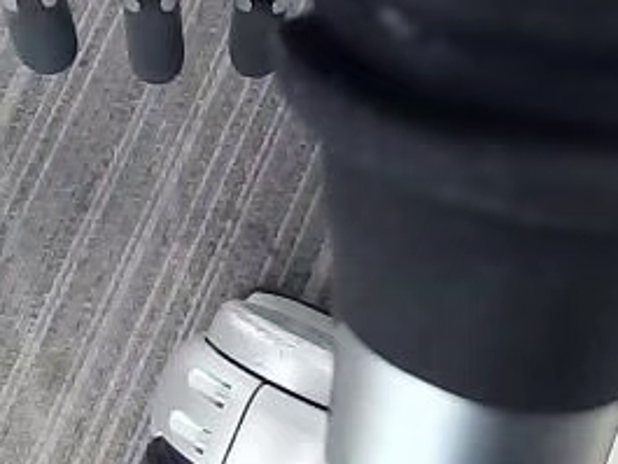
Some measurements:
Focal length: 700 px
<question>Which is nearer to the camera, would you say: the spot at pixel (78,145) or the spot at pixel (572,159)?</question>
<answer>The spot at pixel (572,159).</answer>
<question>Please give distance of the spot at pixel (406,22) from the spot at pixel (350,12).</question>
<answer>0.7 cm.</answer>
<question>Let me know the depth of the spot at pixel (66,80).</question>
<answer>58.9 cm.</answer>
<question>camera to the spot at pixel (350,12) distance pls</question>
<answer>7.1 cm.</answer>
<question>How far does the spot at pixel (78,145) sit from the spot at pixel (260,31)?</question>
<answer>43.3 cm.</answer>
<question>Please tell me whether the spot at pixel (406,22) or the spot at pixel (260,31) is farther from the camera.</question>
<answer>The spot at pixel (260,31).</answer>
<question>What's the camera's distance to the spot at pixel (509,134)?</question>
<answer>6.9 cm.</answer>
